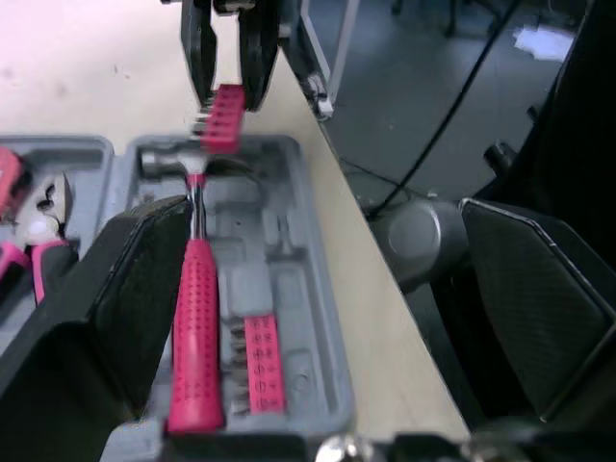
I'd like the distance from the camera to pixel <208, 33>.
215 millimetres
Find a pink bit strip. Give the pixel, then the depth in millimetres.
<261, 361>, 181 millimetres
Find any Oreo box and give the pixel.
not visible
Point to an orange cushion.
not in view
